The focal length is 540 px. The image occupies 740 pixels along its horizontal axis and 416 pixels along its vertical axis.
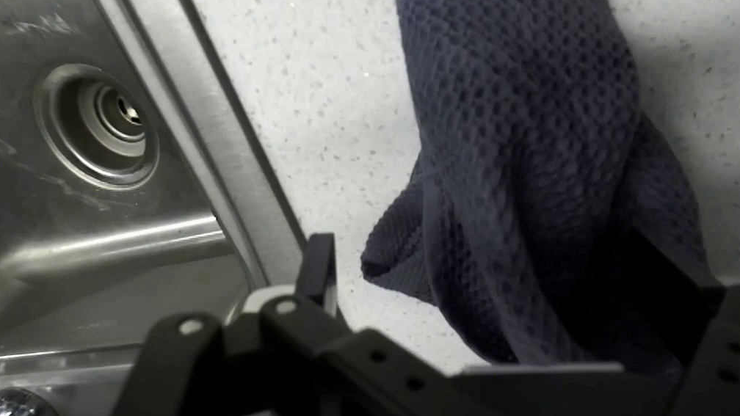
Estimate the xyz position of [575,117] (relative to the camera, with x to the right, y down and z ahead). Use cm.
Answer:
(6.4, -2.8, 16.4)

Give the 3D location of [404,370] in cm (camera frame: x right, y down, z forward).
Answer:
(0.6, 2.6, 8.8)

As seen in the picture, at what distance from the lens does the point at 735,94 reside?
0.679ft

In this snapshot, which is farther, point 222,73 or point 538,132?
point 222,73

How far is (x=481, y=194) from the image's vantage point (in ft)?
0.513

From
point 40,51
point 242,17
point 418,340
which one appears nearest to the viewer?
point 242,17

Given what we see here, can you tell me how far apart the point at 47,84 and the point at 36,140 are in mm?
61

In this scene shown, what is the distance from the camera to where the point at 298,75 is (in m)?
0.247

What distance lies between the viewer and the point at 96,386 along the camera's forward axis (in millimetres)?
422

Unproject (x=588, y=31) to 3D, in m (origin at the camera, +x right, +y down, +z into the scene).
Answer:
(0.071, -0.057, 0.171)

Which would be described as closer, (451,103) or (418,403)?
(418,403)

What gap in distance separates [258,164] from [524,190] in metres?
0.156

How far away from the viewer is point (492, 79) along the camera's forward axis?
0.156 m

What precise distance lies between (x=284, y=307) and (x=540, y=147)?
3.61 inches

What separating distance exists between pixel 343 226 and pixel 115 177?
1.002 ft

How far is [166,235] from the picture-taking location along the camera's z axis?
475 millimetres

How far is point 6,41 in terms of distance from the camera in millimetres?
435

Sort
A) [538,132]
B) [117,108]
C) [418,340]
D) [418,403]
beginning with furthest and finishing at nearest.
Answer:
[117,108], [418,340], [538,132], [418,403]

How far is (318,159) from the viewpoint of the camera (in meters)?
0.269

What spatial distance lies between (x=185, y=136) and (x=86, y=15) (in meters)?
0.201

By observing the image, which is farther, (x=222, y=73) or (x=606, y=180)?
(x=222, y=73)

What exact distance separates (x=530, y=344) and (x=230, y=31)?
0.184 meters

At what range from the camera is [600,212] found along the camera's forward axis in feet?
0.556
